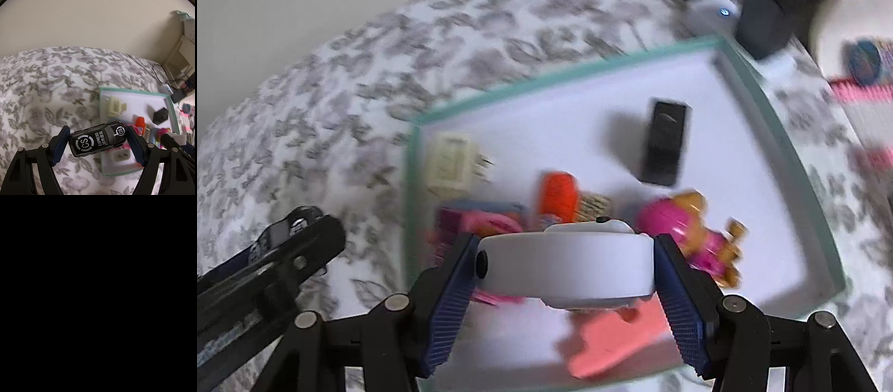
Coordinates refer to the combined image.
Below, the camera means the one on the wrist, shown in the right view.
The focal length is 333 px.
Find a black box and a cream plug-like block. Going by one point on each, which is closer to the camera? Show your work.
Black box: at (664, 141), depth ≈ 19.9 cm
Cream plug-like block: at (450, 169), depth ≈ 24.9 cm
Comparison: 19.9 < 24.9
Closer to the camera: black box
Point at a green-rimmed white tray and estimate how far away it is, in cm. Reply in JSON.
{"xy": [779, 147], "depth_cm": 21.7}
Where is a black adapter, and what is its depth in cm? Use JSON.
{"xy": [765, 22], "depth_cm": 21.1}
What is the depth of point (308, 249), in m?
0.11
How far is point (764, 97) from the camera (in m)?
0.23
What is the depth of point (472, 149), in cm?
25.8
